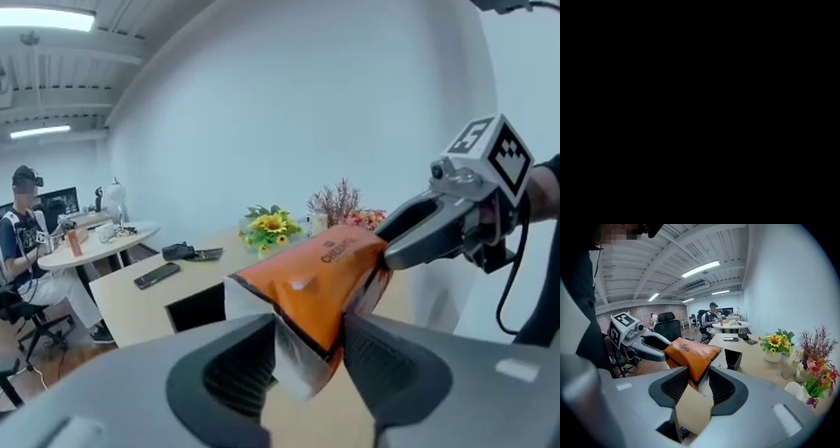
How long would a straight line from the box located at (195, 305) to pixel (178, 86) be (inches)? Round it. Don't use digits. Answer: Eighty-six inches.
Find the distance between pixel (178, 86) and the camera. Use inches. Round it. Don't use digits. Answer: Sixty-two inches.
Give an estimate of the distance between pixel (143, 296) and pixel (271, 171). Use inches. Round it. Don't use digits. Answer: Thirty-nine inches.
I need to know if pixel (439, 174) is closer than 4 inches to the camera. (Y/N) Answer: N.
